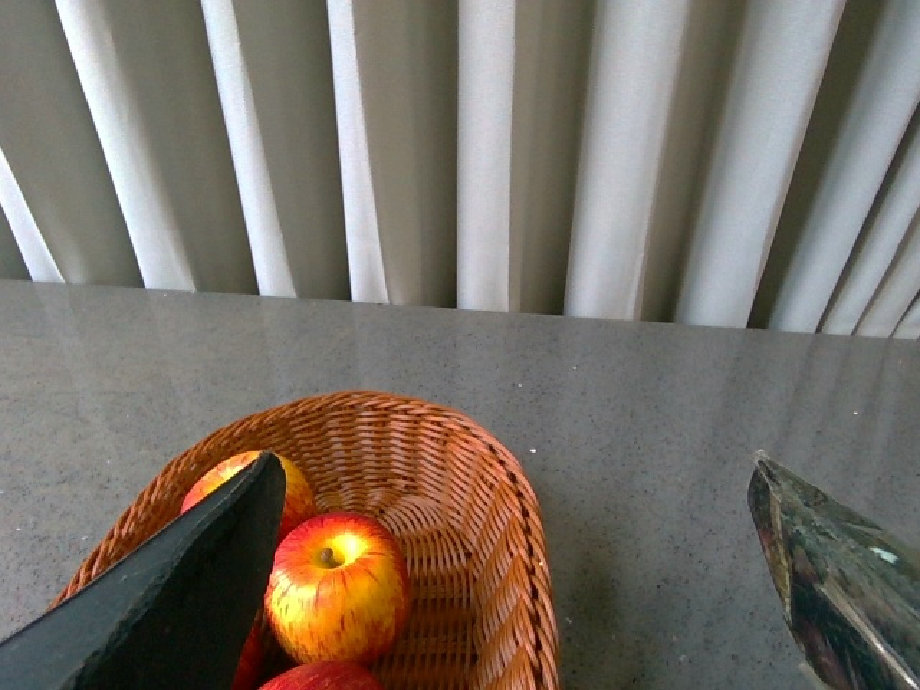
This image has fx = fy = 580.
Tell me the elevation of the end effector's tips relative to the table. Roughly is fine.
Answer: 24 centimetres.
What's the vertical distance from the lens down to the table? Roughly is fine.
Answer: 31 centimetres.
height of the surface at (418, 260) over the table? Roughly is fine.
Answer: 6 centimetres.
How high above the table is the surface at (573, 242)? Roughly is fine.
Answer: 9 centimetres.
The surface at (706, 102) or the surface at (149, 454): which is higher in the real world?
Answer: The surface at (706, 102).
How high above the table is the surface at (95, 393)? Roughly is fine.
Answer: 0 centimetres.
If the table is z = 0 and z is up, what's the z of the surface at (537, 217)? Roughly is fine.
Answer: 12 centimetres.
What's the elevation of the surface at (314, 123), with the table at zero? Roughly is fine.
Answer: 21 centimetres.
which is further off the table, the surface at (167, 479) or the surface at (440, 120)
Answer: The surface at (440, 120).
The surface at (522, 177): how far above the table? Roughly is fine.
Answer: 16 centimetres.
